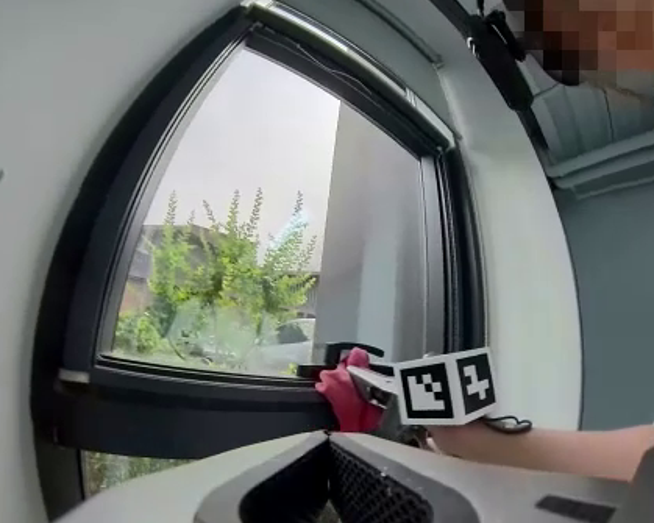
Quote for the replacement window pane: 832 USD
Q1. Which is nearer to us in this shot, the cloth @ (344, 394) or point (248, 108)?
A1. cloth @ (344, 394)

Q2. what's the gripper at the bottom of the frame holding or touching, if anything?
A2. The dark gripper at the bottom edge doesn't appear to be holding anything.

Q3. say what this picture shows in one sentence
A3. A wide-angle indoor view of a dark-framed window with greenery outside, and an arm with a marker-covered device and a pinkish-red cloth near the sill.

Q4. Point (539, 373) is how far from the cloth @ (344, 394), in inches? Just the number.
A4. 17.8

Q5. How far does the camera sit from point (539, 373), in inches? Just the number.
A5. 14.4

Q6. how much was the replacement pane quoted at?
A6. The replacement window pane was quoted at 832 USD.

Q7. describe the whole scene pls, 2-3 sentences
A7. A black-framed window set in a pale wall looks out on a leafy green bush, part of a building and an overcast sky. An arm reaches in from the right beside a white device with black square markers, with a crumpled pinkish-red cloth near the window's lower frame. Part of a person's pixelated face is at the top right, and a dark gripper part is at the bottom.

